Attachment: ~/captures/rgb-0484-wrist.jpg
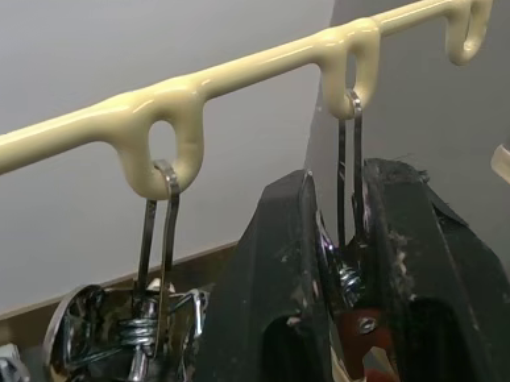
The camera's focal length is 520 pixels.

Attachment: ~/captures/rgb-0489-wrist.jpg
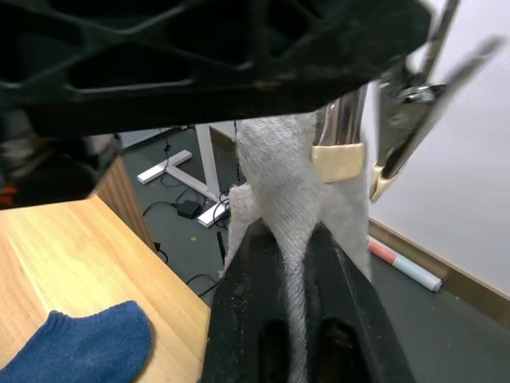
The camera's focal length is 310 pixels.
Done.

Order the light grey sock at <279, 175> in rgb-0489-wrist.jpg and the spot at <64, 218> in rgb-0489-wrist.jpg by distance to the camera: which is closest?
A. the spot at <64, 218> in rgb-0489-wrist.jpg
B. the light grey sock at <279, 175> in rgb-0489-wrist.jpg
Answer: B
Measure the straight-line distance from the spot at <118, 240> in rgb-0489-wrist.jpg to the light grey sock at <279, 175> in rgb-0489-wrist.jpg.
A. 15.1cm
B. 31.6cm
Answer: B
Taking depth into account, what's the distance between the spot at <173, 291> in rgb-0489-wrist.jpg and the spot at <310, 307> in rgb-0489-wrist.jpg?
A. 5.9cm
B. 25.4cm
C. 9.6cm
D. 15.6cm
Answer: B
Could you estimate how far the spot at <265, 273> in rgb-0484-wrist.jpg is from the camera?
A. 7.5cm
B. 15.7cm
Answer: A
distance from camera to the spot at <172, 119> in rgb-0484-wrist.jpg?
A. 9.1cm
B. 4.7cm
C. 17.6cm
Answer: A
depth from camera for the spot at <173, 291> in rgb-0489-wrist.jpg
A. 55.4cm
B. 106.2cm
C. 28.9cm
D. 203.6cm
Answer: C
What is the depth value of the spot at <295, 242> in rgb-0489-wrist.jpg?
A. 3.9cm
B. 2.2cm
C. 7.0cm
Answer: C
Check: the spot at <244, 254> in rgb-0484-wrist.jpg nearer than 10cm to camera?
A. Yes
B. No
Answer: A
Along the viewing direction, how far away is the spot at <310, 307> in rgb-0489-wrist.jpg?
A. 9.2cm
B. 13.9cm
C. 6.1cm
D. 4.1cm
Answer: C
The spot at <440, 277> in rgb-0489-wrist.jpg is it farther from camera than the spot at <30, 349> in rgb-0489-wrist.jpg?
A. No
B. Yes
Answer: B
